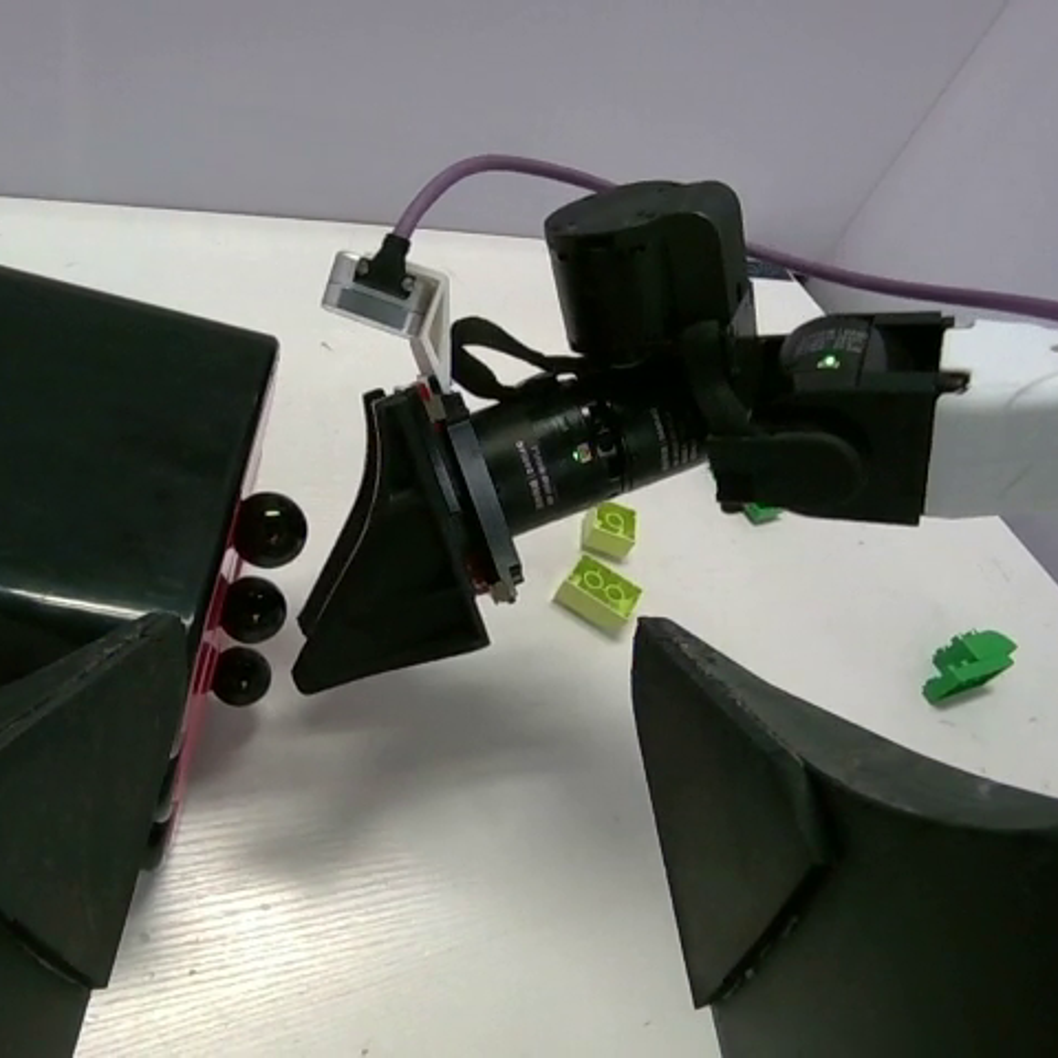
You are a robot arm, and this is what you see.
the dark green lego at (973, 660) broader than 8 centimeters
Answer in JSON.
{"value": false}
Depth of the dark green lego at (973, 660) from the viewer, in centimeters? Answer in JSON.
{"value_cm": 60.5}
